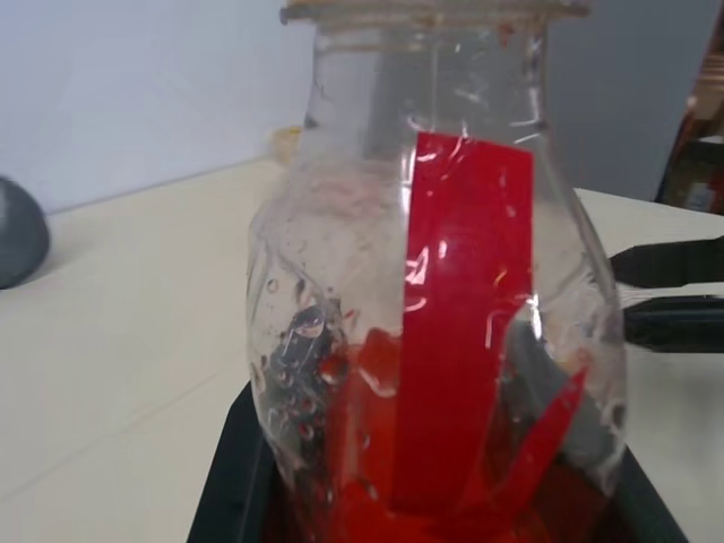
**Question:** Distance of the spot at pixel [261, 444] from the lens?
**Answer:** Approximately 6.5 centimetres.

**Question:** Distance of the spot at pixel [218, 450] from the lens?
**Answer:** Approximately 6.5 centimetres.

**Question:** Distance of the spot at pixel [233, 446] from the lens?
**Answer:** Approximately 6.5 centimetres.

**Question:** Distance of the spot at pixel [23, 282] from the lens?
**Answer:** Approximately 41.2 centimetres.

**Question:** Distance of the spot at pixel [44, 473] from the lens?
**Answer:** Approximately 23.7 centimetres.

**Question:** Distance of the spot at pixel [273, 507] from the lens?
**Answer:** Approximately 6.0 centimetres.

